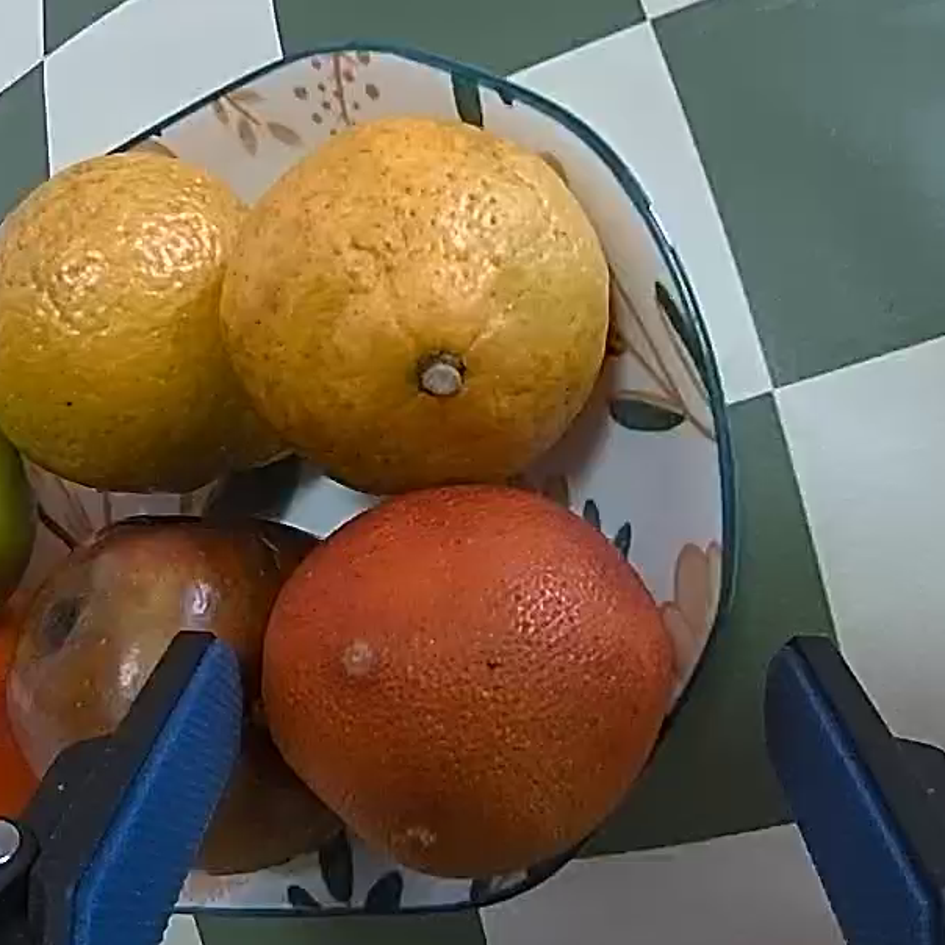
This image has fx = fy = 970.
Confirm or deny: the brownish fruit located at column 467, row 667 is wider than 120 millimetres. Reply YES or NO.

NO

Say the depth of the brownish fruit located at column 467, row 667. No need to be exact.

106 millimetres

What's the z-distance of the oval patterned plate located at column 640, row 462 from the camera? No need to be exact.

152 millimetres

